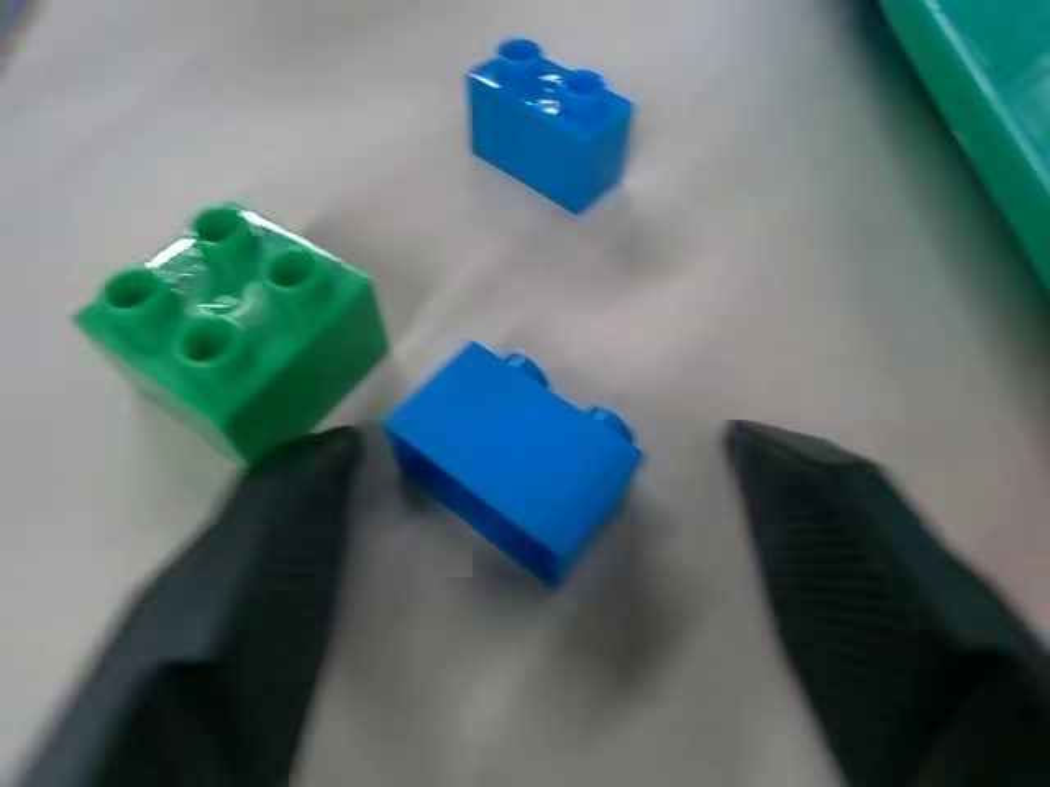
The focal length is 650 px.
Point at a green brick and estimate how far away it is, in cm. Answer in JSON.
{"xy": [230, 346], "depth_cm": 9.2}
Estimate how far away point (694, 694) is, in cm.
8.6
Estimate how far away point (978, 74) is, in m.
0.118
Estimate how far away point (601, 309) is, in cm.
12.2
